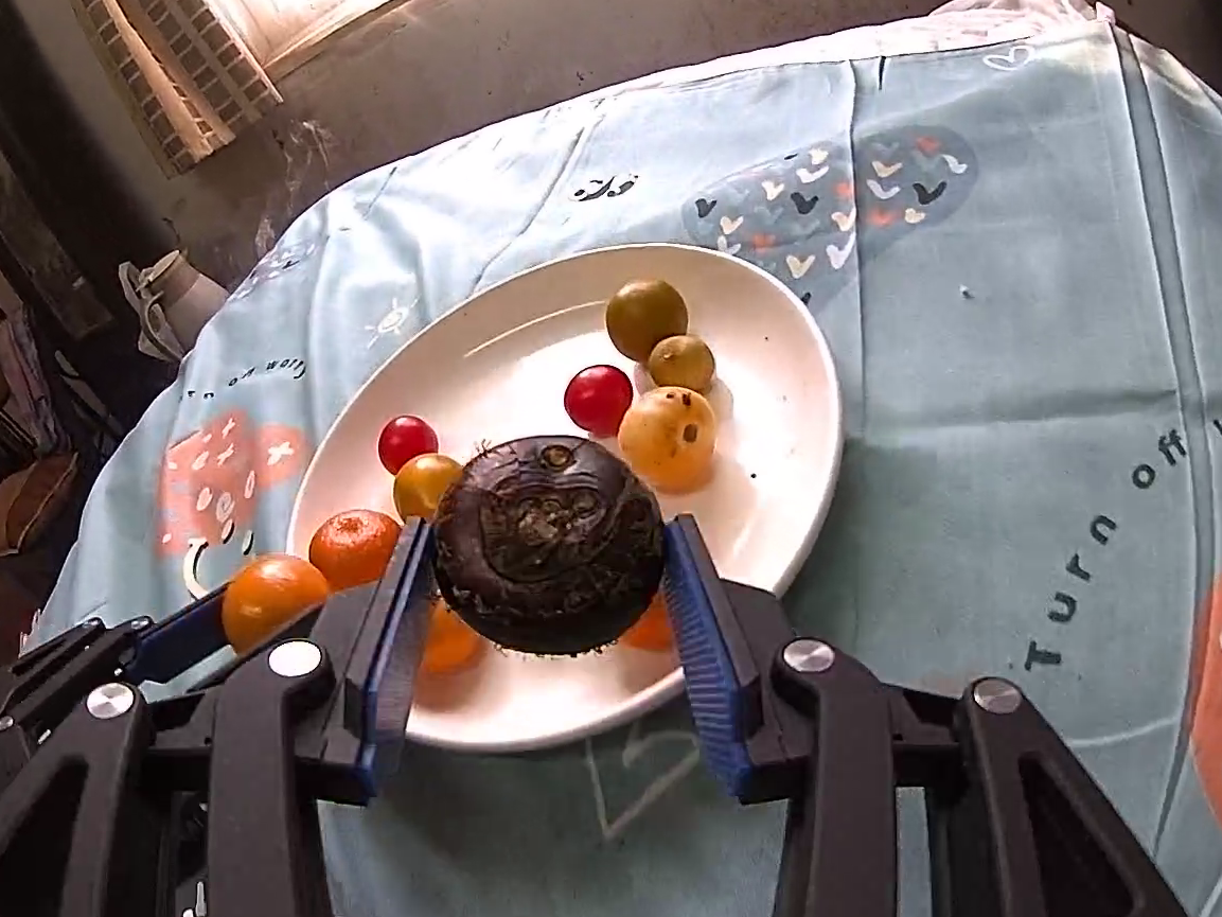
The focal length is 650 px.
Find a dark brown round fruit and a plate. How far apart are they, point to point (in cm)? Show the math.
Dark brown round fruit: at (549, 543), depth ≈ 11.0 cm
Plate: at (777, 485), depth ≈ 23.0 cm
Offset in the image plane ≈ 8.4 cm
Depth offset = 23.0 - 11.0 = 12.0 cm
Distance = √(offset in the image plane² + depth offset²) = √(8.4² + 12.0²) = 14.6 cm
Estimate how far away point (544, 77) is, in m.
1.042
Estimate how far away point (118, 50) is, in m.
0.882
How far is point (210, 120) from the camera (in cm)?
104.1
